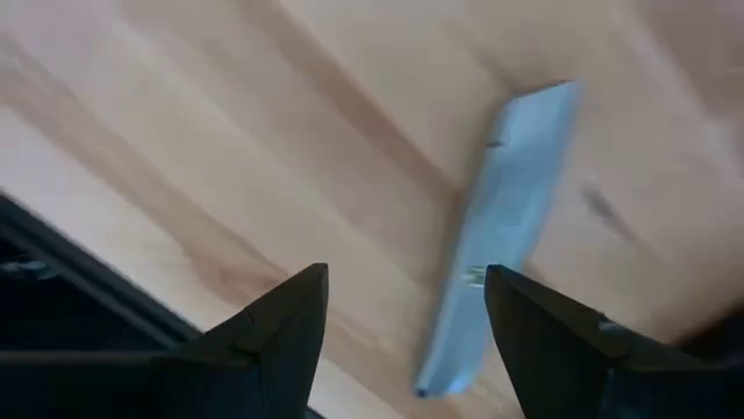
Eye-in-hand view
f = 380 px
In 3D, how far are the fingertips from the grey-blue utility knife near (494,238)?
~6.0 cm
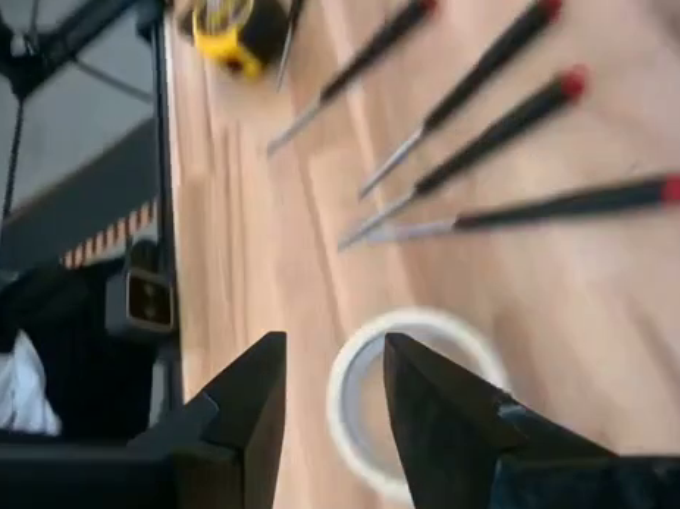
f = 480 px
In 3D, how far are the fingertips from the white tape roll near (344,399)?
~18.2 cm
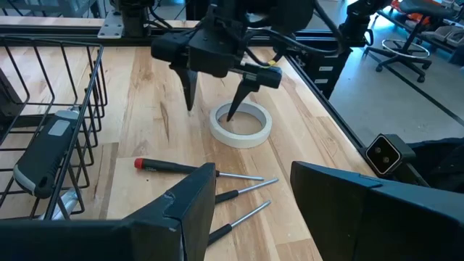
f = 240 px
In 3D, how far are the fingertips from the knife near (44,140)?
~26.7 cm
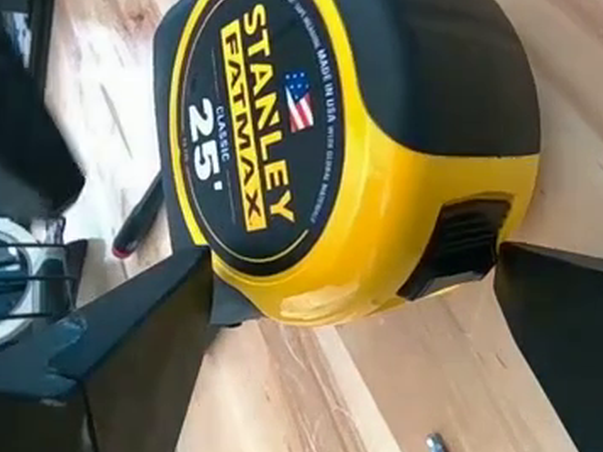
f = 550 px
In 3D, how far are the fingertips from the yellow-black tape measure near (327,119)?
~3.6 cm
